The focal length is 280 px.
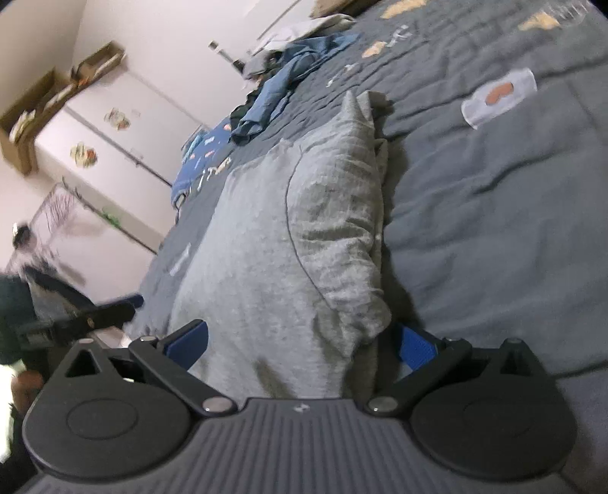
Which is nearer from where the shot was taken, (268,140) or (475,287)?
(475,287)

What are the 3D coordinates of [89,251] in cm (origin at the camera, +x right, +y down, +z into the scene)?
(-180.9, -2.8, 192.2)

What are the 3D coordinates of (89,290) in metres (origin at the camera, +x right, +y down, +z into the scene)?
(-1.796, 0.303, 1.883)

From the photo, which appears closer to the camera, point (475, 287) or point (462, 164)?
point (475, 287)

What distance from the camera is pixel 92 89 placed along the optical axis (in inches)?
65.51

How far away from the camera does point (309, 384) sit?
12.3 centimetres

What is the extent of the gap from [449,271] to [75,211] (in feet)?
8.73

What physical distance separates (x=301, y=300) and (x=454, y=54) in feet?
0.95

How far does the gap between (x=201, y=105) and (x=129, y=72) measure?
0.90 m

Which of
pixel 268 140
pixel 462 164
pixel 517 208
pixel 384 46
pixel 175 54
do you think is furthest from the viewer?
pixel 175 54

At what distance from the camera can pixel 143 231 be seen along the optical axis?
2.05m

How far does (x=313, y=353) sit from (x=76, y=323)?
0.591 ft

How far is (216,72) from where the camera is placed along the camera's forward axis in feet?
6.22

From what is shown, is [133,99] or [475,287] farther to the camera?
[133,99]

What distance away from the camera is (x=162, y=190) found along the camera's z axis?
2.06 metres

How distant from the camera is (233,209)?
0.27m

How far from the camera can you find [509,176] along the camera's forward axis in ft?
0.36

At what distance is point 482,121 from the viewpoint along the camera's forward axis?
0.14m

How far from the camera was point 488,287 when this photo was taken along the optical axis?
4.13 inches

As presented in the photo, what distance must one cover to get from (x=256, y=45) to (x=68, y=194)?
6.372 feet

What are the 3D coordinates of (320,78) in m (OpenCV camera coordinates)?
(0.045, -0.410, 0.562)

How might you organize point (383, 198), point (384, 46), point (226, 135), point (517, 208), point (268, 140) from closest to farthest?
point (517, 208)
point (383, 198)
point (384, 46)
point (268, 140)
point (226, 135)

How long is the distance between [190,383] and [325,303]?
0.266 feet
